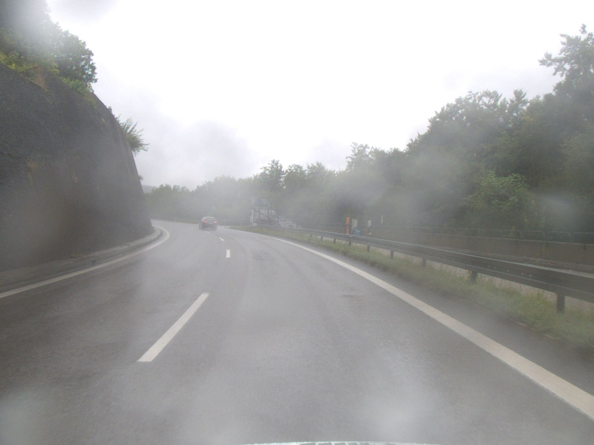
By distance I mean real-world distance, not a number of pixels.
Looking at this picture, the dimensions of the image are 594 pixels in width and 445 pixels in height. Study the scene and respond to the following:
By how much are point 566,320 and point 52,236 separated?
1660 centimetres

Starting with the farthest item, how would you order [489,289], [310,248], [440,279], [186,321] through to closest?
[310,248]
[440,279]
[489,289]
[186,321]

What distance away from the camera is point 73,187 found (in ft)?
79.0

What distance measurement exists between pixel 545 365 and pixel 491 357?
0.67 m

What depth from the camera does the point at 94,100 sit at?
34.3 metres

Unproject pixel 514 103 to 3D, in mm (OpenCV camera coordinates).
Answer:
(22275, -11624, 61300)

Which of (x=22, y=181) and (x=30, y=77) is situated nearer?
(x=22, y=181)

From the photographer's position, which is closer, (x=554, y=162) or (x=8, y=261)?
(x=8, y=261)

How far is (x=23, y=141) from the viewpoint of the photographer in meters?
19.5

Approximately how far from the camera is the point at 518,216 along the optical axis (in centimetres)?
3426

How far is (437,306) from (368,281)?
4333 mm

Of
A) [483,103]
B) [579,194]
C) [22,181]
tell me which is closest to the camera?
[22,181]

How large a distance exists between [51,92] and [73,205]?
4.72m

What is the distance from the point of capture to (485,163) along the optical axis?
177 ft

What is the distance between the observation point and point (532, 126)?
48.8 metres

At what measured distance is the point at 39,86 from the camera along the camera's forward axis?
2325 cm

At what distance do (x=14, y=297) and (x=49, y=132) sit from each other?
12.1 m

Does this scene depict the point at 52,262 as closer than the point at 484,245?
Yes

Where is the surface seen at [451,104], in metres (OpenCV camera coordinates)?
(17.60, -12.76, 67.95)

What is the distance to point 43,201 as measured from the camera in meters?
19.9

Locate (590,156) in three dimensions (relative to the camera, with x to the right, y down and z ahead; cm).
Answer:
(1573, -338, 3186)

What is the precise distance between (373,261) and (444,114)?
51.8 m

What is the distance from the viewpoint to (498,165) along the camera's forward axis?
51764mm
